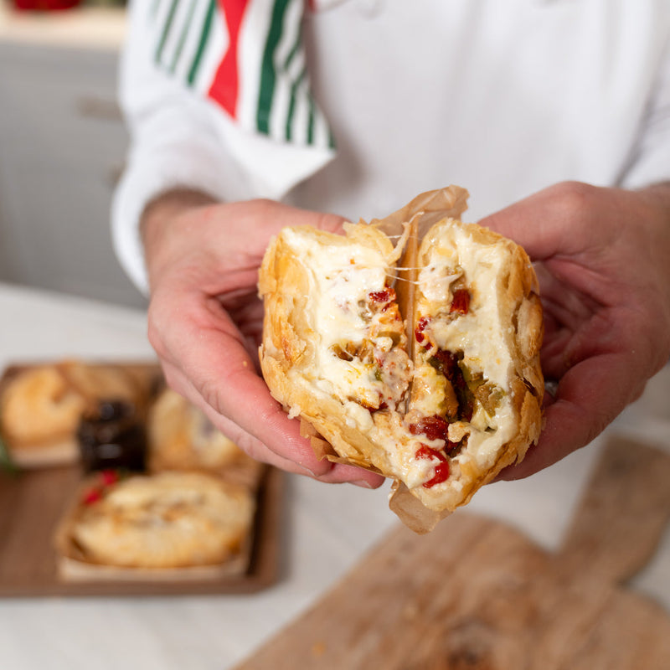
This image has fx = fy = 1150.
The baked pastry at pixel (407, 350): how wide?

11.5 centimetres

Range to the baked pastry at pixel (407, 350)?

42.8 centimetres

